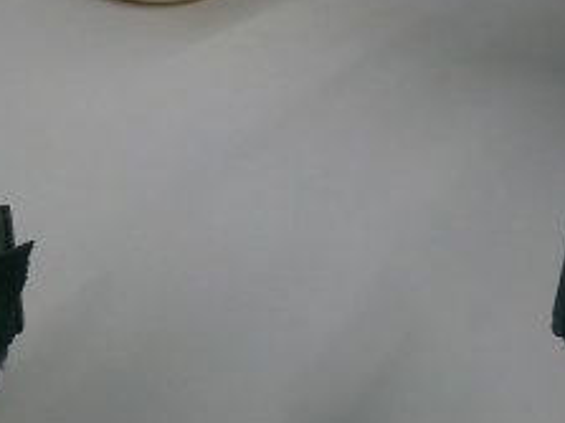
[request] what depth is the surface at (378,244) at
Roughly is fine. Tell me briefly.
[reply] 9 inches.
[request] need distance the surface at (163,320) to the surface at (378,244)
Roughly is fine. Tell me briefly.
[reply] About 3 inches, straight-line.
[request] What's the spatial distance between the surface at (292,206) and the surface at (77,13)? Roughly is fine. Answer in a sentence.
[reply] They're about 7 inches apart.
[request] Give an estimate of the distance between the surface at (457,360) and the surface at (198,310). Roughly is fine. Tell me briefly.
[reply] Approximately 3 inches.
[request] How far into the scene is the surface at (77,13), counting from the camera? Roughly is fine. Answer in a sentence.
[reply] The surface at (77,13) sits about 12 inches away.
[request] Verify: the surface at (292,206) has smaller depth from the camera than the surface at (457,360). Answer yes or no.
[reply] no
[request] Compute the depth of the surface at (305,239) in camera coordinates. Roughly is fine. Tell me briefly.
[reply] Roughly 8 inches from the viewpoint.
[request] distance from camera to the surface at (198,310)? Roughly is fine. Tell me briefly.
[reply] 7 inches, roughly.
